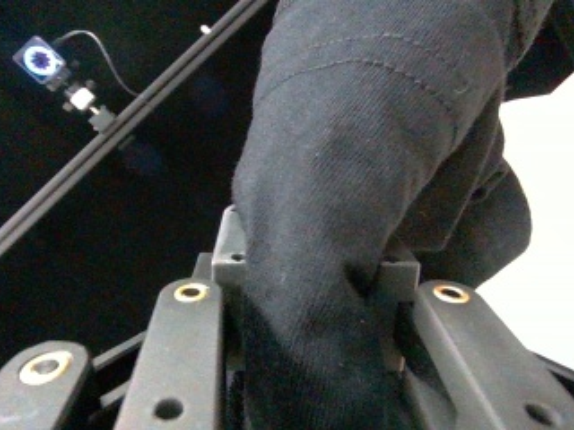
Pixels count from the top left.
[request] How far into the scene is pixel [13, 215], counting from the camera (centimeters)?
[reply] Roughly 85.5 cm from the viewpoint.
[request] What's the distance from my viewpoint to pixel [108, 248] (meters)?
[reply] About 0.906 m.
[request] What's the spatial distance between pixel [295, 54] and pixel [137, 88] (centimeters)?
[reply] Around 89.0 cm.
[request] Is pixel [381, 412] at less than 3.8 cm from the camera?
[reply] No.
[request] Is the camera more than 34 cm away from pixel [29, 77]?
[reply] Yes.
